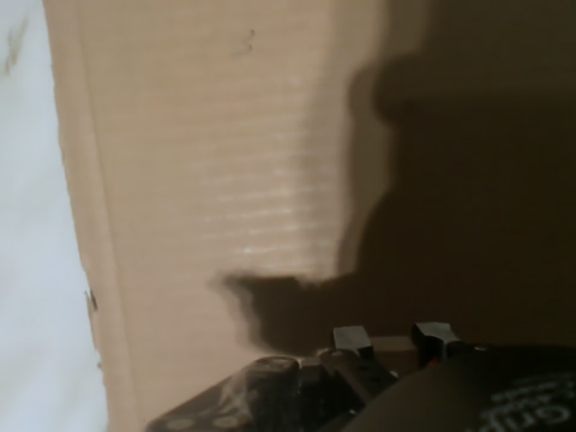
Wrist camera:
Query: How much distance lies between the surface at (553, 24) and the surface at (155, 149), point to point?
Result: 171 mm
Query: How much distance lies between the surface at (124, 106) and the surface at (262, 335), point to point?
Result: 113 mm
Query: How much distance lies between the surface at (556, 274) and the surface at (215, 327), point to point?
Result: 147 mm
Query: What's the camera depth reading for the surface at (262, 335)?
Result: 235 mm
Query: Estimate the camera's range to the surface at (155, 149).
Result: 230 mm
